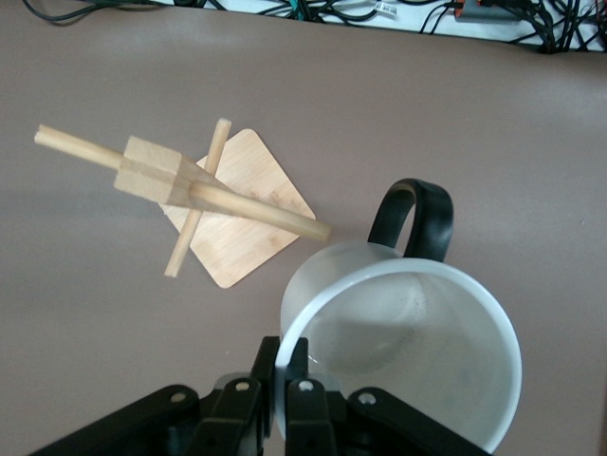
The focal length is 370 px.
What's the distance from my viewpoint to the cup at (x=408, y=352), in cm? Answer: Roughly 19.4 cm.
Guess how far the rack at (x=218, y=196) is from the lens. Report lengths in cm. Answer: Roughly 19.5 cm.
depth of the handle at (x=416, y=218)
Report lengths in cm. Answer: Roughly 13.6 cm.
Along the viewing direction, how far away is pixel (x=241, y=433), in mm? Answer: Roughly 90 mm.
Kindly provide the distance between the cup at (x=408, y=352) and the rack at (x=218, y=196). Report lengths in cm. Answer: Roughly 13.0 cm.
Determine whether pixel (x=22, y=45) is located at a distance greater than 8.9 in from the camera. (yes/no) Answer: Yes.
